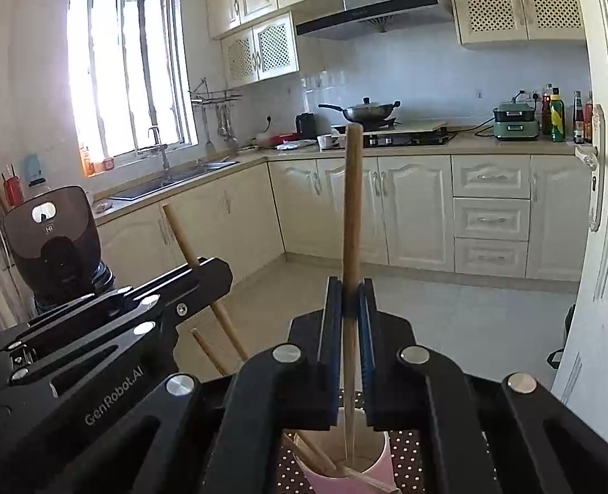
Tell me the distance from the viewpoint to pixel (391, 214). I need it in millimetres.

1834 mm

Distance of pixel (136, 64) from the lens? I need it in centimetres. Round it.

193 cm

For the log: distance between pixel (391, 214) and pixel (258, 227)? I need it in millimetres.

857 mm

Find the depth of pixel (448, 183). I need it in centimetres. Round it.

156 cm

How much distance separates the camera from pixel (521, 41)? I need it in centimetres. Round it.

125 cm

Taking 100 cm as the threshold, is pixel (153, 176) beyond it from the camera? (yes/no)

yes

